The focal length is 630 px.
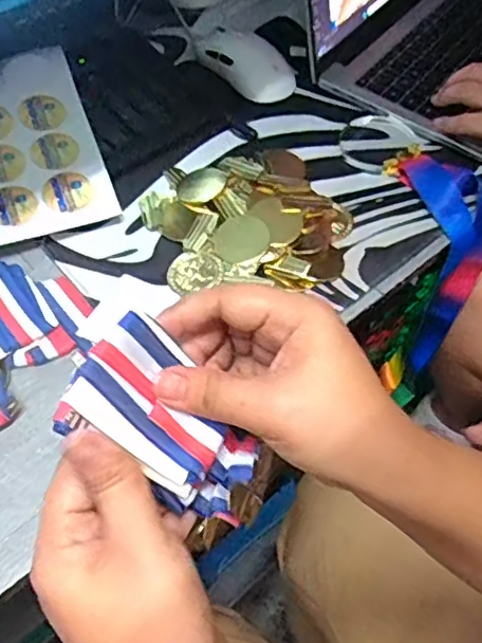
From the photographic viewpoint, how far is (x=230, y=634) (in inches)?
21.64

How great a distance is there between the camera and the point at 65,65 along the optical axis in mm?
582

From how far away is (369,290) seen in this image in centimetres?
49.1

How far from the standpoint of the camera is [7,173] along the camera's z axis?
52.2 cm

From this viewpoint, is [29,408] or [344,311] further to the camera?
[344,311]

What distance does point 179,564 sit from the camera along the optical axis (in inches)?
9.44

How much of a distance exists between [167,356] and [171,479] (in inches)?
2.15

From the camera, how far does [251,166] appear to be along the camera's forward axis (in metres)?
0.54

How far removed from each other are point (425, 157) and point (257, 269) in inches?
7.49

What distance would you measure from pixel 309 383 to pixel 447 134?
0.39m

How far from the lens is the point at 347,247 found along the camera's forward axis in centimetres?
51.2

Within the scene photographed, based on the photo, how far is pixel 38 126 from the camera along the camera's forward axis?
554mm

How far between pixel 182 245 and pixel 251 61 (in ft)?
0.74

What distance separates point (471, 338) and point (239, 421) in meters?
0.43

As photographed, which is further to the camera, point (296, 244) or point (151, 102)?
point (151, 102)

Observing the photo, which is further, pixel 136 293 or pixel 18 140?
pixel 18 140

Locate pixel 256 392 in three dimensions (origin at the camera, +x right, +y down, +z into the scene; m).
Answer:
(0.006, 0.030, 0.271)

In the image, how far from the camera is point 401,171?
551mm

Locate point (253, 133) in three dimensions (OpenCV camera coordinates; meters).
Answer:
(0.011, -0.175, 0.584)

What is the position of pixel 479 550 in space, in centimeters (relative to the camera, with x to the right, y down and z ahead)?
(10.6, 10.2, 29.0)

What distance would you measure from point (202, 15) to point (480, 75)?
31.8 cm

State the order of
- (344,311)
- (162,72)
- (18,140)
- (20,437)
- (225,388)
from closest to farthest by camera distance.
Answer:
1. (225,388)
2. (20,437)
3. (344,311)
4. (18,140)
5. (162,72)

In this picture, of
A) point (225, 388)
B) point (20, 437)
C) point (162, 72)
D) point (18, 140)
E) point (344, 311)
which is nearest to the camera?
point (225, 388)
